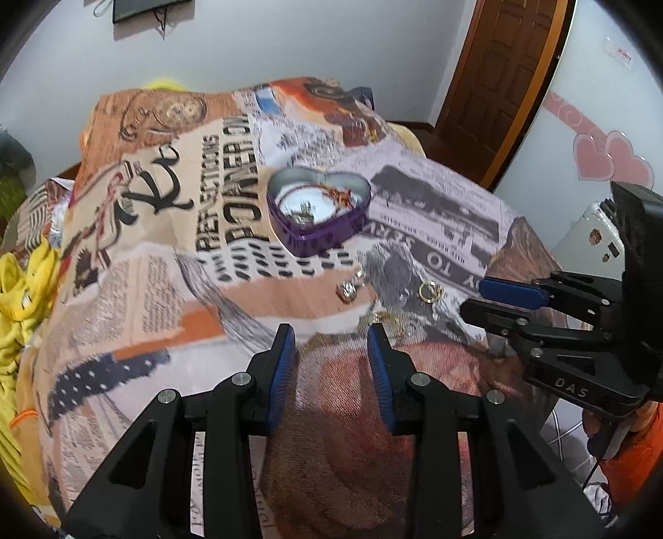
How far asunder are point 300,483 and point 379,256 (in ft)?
0.603

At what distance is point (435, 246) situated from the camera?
23.2 cm

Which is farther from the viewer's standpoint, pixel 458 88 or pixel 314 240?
pixel 458 88

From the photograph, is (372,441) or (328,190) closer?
(372,441)

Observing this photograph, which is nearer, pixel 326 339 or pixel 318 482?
pixel 318 482

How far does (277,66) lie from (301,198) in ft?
4.466

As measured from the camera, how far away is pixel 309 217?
219 mm

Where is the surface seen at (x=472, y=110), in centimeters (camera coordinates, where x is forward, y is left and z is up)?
(147.9, -108.2, 121.4)

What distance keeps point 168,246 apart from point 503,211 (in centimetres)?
40.3

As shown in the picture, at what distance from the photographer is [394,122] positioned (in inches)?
71.21

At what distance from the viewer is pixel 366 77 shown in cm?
135.3

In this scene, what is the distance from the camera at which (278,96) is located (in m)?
0.581

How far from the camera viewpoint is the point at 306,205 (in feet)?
0.749

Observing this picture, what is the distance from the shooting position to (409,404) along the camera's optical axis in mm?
66

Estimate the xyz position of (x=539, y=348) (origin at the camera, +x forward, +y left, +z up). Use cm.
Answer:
(9.3, -10.5, -4.1)

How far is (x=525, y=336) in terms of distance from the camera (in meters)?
0.107

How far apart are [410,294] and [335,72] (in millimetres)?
1606

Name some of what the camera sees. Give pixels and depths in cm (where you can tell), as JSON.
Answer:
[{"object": "purple heart-shaped tin", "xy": [319, 239], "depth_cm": 20.9}, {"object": "silver earring", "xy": [348, 288], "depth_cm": 19.4}, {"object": "gold ring", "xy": [429, 290]}, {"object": "wooden door", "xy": [497, 83], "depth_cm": 116.4}]
